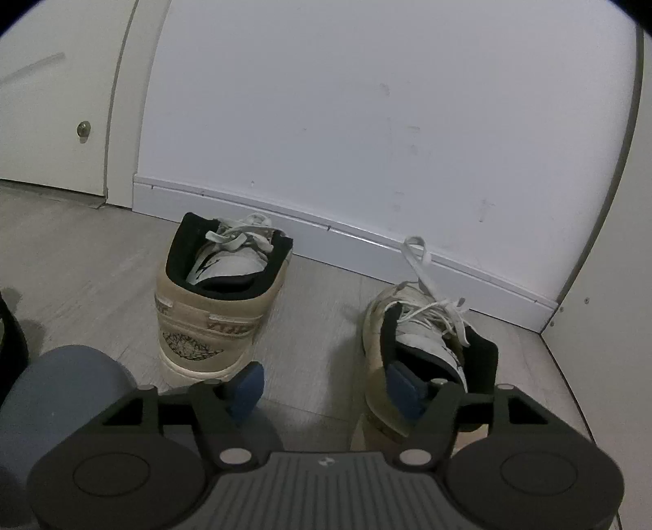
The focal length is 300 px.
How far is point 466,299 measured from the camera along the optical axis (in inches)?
17.68

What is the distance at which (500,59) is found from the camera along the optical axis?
274 millimetres

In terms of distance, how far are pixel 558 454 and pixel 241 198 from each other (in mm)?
460

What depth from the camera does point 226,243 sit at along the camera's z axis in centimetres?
24.1

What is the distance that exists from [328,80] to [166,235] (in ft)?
1.065

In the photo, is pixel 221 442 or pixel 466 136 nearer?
pixel 221 442

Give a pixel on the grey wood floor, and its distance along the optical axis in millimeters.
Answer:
(82, 253), 309 millimeters

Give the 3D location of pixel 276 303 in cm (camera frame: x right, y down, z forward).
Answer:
(-6.3, 1.4, 34.3)

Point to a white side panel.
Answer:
(611,285)

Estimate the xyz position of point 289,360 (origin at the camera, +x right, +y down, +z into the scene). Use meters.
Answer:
(-0.039, 0.064, 0.273)

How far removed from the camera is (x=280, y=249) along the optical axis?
0.757 feet

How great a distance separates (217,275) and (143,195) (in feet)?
1.201

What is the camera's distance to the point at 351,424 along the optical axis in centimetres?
22.9

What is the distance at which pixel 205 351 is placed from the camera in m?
0.198

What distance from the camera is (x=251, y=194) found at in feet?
1.409

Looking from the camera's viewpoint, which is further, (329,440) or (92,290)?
(92,290)

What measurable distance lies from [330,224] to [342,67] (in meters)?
0.229

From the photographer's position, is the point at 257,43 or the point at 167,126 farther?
the point at 167,126

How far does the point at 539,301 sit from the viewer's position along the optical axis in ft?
1.418
